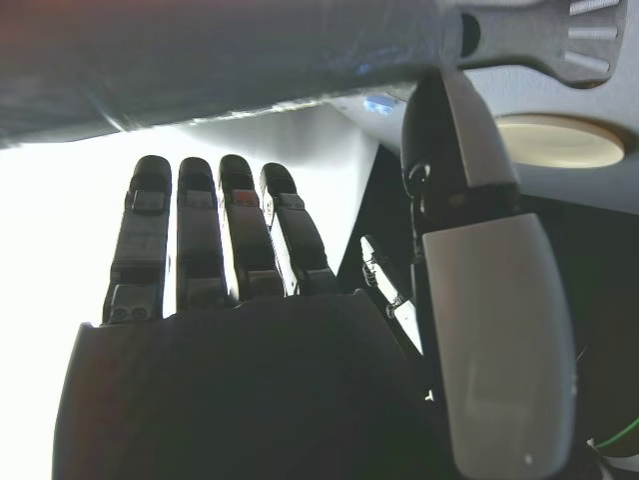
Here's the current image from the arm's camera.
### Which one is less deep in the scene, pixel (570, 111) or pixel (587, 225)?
pixel (570, 111)

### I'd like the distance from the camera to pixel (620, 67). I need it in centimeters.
18.2 cm

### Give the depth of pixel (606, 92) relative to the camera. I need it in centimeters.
21.3 cm

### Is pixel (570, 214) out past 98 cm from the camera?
no

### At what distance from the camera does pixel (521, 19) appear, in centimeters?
10.1 cm

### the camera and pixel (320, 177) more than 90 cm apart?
no

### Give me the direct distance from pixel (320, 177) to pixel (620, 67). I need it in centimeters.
32.4 cm

